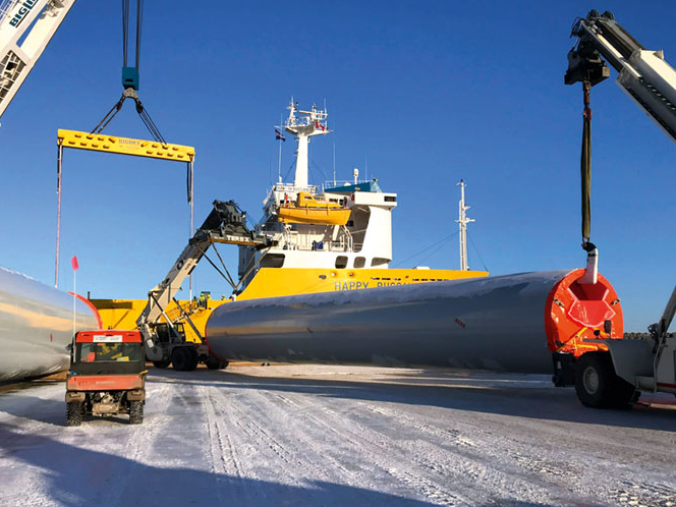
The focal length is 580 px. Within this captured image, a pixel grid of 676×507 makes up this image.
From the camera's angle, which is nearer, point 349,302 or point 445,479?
point 445,479

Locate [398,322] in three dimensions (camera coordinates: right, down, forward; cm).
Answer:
(162, 184, 1539)

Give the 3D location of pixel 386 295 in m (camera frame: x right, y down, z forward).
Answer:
(1.39, 1.22, 16.61)

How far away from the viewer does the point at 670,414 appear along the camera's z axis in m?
10.1

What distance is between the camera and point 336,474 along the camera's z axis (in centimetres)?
592

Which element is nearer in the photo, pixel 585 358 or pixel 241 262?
pixel 585 358

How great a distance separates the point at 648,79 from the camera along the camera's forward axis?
10.6 metres

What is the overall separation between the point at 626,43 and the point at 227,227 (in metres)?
16.1

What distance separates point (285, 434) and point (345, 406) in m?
3.13

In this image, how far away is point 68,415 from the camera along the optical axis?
9500 millimetres

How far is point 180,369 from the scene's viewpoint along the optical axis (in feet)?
79.3

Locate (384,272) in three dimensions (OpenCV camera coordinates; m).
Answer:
(2.23, 0.91, 27.84)

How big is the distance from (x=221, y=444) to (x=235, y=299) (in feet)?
60.1

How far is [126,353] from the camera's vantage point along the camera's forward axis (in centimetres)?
994

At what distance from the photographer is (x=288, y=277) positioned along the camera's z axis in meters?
28.0

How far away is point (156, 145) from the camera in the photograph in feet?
89.7

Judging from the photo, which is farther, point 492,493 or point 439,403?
point 439,403

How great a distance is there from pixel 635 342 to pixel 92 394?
9.55 metres

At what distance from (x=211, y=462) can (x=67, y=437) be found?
3.23m

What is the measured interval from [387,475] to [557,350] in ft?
23.4

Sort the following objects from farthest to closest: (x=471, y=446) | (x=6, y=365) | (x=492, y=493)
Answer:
1. (x=6, y=365)
2. (x=471, y=446)
3. (x=492, y=493)

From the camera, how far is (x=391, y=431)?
8.45 metres

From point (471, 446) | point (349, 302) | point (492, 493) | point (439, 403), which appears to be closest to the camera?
point (492, 493)
